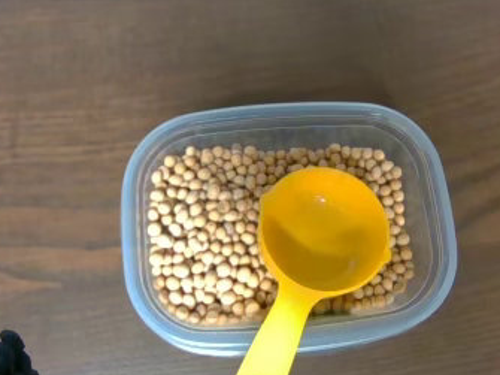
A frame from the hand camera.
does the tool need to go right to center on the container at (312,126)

Yep

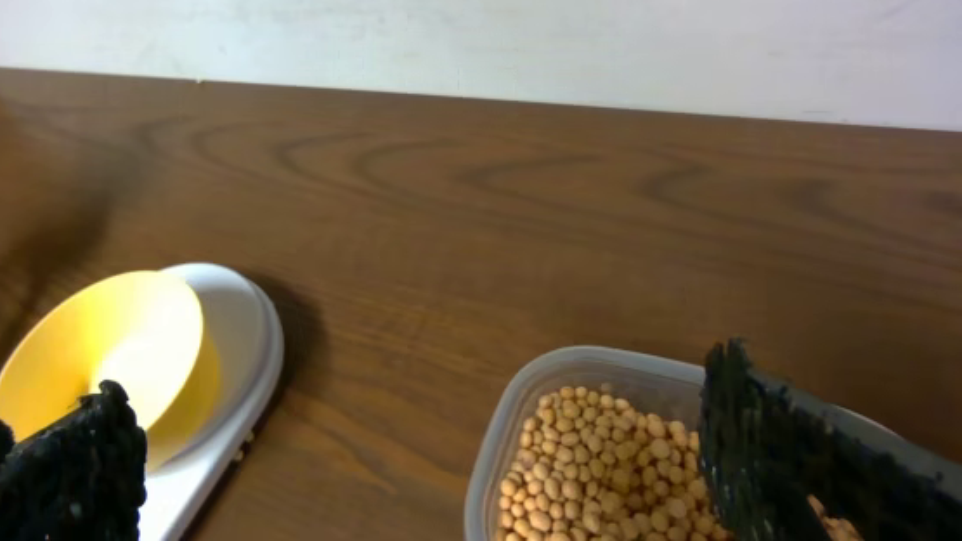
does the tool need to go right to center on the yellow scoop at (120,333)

Nope

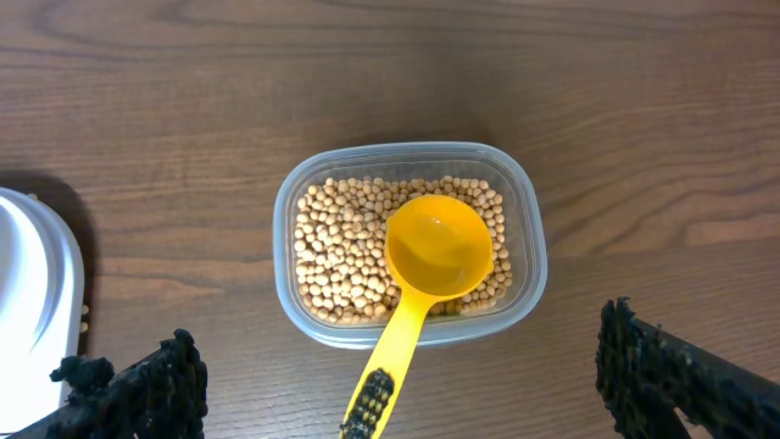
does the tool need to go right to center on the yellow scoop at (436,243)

Yep

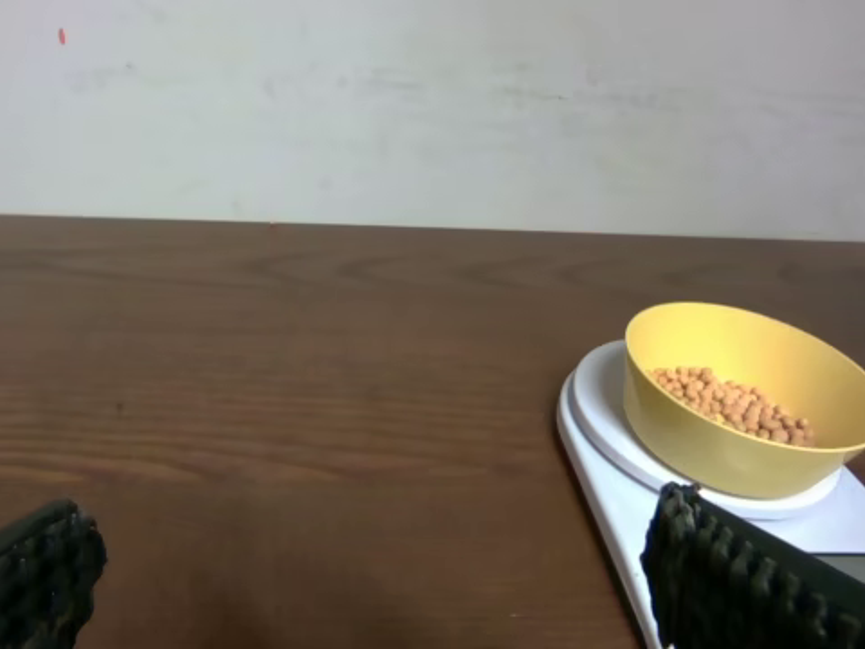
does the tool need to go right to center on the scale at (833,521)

Yep

